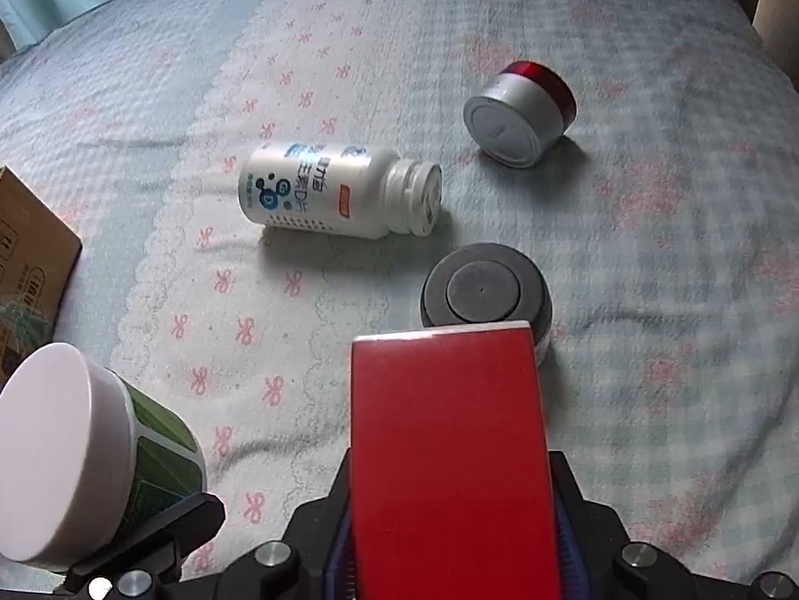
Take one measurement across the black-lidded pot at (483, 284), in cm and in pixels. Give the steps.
Physical size ~ 5.2 cm
Opposite edges: (429, 274), (552, 314)
Apparent size = sqrt((552 - 429)**2 + (314 - 274)**2) = 129 px
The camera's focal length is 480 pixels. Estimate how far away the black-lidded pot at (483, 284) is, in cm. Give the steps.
Distance from the camera = focal length * physical size / apparent size = 480 * 5.2 / 129 = 19.3 cm
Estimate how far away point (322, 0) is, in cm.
36.6
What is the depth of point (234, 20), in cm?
37.3
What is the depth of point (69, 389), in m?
0.10
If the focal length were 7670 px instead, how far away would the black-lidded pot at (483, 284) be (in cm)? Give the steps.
Distance from the camera = focal length * physical size / apparent size = 7670 * 5.2 / 129 = 309.2 cm
